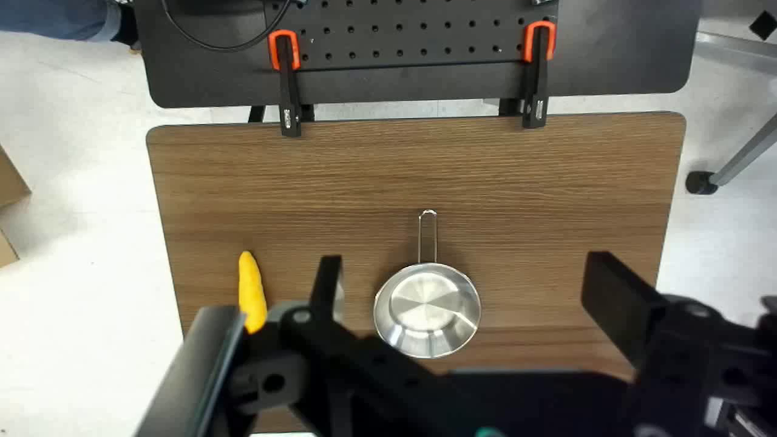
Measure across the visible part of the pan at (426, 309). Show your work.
Real span ≈ 11.9 cm
Edge pixels: (398, 271), (481, 315)
Apparent span = √((481 - 398)² + (315 - 271)²) = 94 px
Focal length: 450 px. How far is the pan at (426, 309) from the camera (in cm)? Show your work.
Distance from the camera = focal length · real span / apparent span = 450 · 11.9 / 94 = 57.0 cm
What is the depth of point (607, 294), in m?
0.148
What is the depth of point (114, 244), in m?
1.336
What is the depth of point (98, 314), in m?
1.421
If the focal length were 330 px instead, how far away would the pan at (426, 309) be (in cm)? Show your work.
Distance from the camera = focal length · real span / apparent span = 330 · 11.9 / 94 = 41.8 cm
